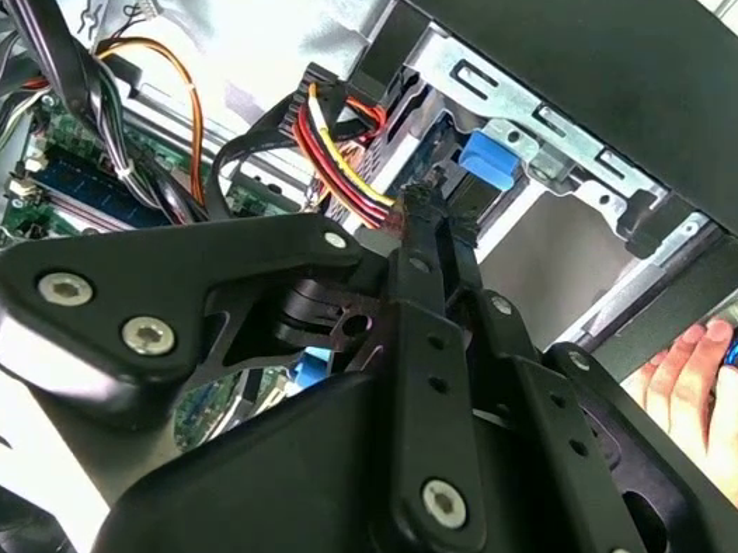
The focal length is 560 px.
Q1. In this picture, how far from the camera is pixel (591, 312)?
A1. 7.0 inches

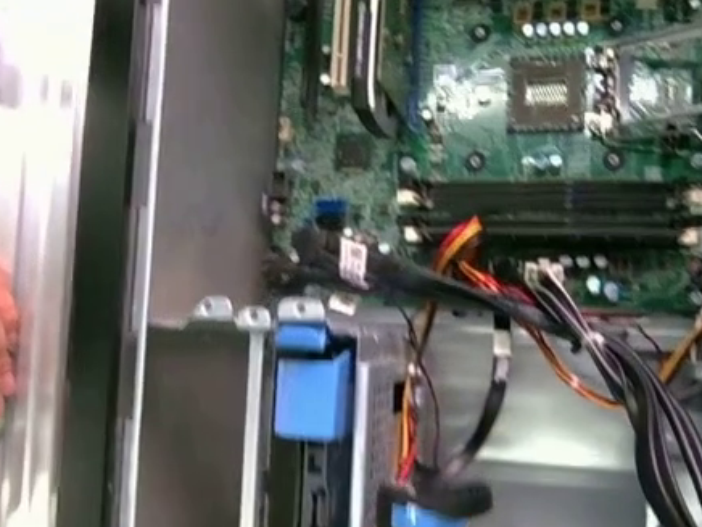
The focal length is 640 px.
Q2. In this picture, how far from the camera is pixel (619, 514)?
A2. 12.9 inches

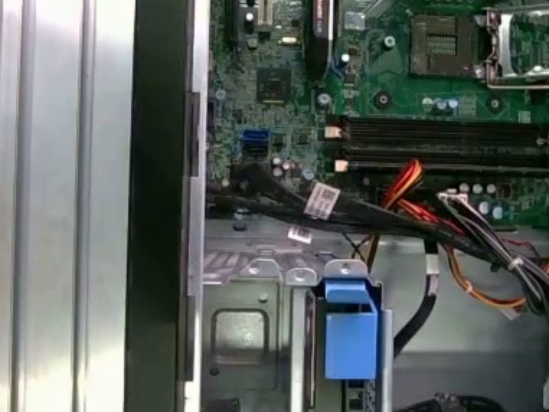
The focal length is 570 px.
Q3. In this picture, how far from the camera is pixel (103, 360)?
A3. 15.0 inches

